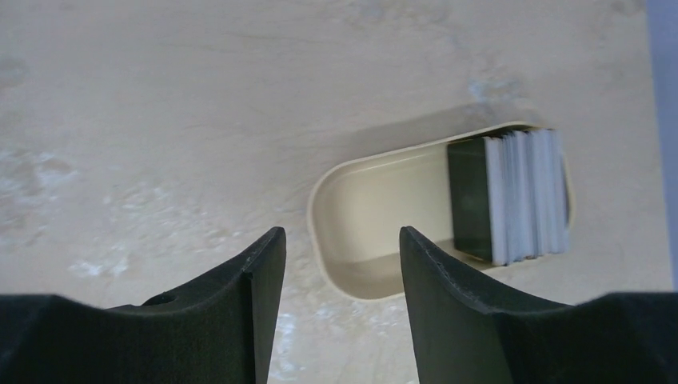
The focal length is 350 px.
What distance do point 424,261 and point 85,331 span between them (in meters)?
0.084

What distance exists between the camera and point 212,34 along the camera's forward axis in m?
0.266

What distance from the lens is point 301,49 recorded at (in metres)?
0.272

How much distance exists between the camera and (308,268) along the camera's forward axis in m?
0.284

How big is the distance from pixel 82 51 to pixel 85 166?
8.7 cm

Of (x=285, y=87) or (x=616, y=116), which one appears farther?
(x=616, y=116)

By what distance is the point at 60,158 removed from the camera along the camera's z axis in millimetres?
265

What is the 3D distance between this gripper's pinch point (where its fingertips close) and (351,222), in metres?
0.134

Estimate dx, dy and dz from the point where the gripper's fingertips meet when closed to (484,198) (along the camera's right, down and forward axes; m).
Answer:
(0.099, -0.015, 0.092)

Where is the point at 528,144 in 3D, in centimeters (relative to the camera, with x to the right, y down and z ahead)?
(12.2, -3.6, 23.1)

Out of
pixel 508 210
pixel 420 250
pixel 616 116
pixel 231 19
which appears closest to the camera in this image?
pixel 420 250

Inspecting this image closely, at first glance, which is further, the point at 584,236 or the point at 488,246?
the point at 584,236

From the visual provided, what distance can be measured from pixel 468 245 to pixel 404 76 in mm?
143

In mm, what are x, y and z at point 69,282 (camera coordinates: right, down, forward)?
(-218, 67, 271)

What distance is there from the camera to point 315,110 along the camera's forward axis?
27.6 centimetres

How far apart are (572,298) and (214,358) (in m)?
0.328

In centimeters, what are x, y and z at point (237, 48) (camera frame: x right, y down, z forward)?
(-8.4, -11.6, 26.8)

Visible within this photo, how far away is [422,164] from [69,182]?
0.278 meters

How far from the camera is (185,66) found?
266 millimetres

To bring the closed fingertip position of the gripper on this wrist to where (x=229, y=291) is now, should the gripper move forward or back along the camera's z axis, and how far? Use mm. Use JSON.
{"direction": "back", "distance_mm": 70}

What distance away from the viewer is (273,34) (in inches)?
10.61

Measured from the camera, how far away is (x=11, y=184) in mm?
263

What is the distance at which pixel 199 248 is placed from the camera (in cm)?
27.7

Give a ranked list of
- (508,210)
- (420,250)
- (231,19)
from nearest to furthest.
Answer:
(420,250)
(508,210)
(231,19)

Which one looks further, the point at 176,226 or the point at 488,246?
the point at 176,226

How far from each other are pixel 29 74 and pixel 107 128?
6.7 centimetres

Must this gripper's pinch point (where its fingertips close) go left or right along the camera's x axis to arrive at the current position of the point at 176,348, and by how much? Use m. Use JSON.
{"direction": "left", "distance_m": 0.025}
